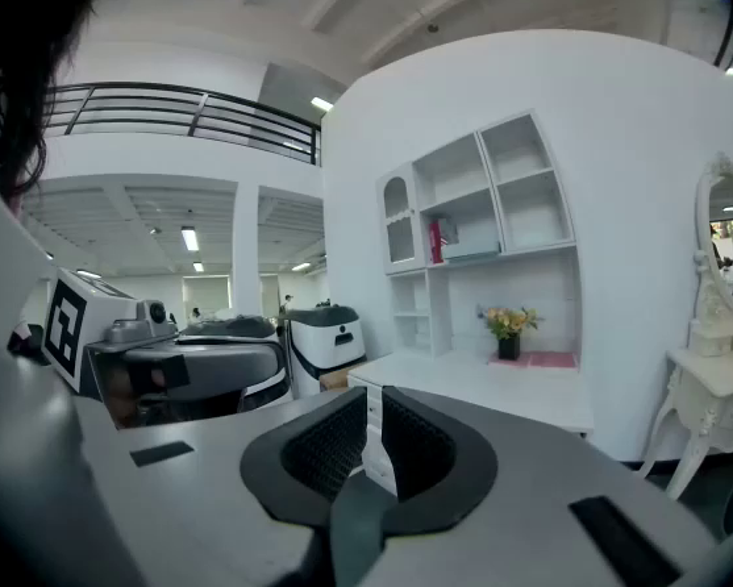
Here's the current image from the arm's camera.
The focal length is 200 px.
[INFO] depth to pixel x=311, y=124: 220.9 centimeters
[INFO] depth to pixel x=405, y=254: 113.4 centimeters
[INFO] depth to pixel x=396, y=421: 8.9 centimeters
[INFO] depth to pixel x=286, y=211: 253.2 centimeters
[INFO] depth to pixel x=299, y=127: 218.5 centimeters
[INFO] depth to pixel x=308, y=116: 224.1 centimeters
